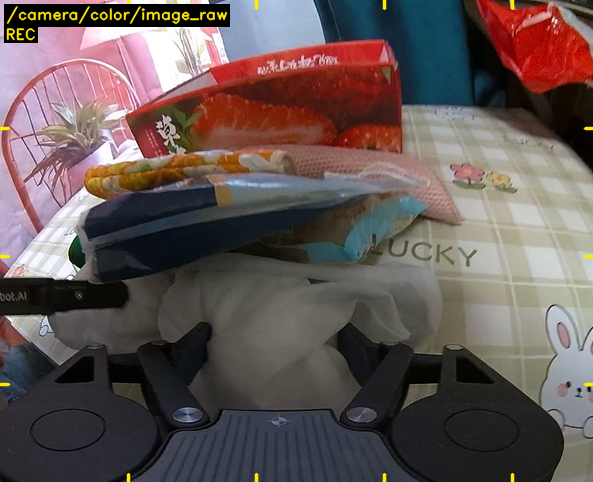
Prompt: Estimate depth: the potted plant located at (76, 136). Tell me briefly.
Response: The depth is 521 mm.

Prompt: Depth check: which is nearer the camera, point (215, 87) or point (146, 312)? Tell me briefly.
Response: Going with point (146, 312).

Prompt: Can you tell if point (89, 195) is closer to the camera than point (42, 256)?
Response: No.

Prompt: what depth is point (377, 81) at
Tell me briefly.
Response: Around 215 mm.

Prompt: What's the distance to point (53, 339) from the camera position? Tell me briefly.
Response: Maybe 224 mm.

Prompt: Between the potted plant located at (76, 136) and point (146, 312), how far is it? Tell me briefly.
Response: Around 629 mm.

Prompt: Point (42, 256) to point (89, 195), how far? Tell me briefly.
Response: Roughly 168 mm in a straight line.

